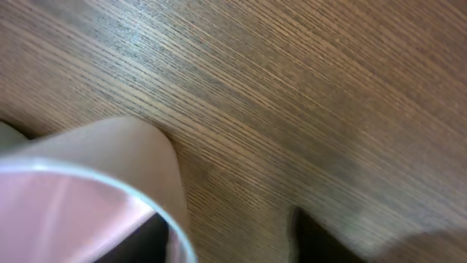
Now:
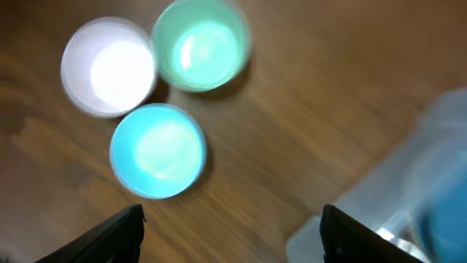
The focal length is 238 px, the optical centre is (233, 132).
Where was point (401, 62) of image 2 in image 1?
[423, 158]
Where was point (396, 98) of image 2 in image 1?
[413, 231]
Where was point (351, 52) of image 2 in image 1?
[317, 151]
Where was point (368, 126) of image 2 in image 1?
out of view
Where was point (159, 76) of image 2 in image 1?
out of view
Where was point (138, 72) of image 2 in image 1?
out of view
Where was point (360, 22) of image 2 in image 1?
[333, 80]
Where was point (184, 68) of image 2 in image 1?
out of view
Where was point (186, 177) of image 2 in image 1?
out of view
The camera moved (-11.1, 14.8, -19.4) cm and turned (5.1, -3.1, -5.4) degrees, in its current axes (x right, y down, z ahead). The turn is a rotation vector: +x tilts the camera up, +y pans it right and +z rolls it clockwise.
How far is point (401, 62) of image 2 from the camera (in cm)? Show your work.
In image 1: (423, 158)
Lens distortion: small
With the camera's turn undone = (423, 158) rotated by (-5.1, 3.1, 5.4) degrees = (444, 201)
Parallax in y = 201 - 62 = 139 px
Pixels from centre = 201 - 132 = 69 px
Depth = (focal length * move down - pixels from centre * move ahead) / parallax = (238 * 14.8 - 69 * (-19.4)) / 139 = (3522.4 - (-1338.6)) / 139 = 4861 / 139 = 35.0 cm
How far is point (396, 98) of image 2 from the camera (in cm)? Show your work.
In image 1: (413, 231)
Lens distortion: small
With the camera's turn undone = (413, 231) rotated by (-5.1, 3.1, 5.4) degrees = (431, 281)
Parallax in y = 281 - 98 = 183 px
Pixels from centre = 281 - 132 = 149 px
Depth = (focal length * move down - pixels from centre * move ahead) / parallax = (238 * 14.8 - 149 * (-19.4)) / 183 = (3522.4 - (-2890.6)) / 183 = 6413 / 183 = 35.0 cm
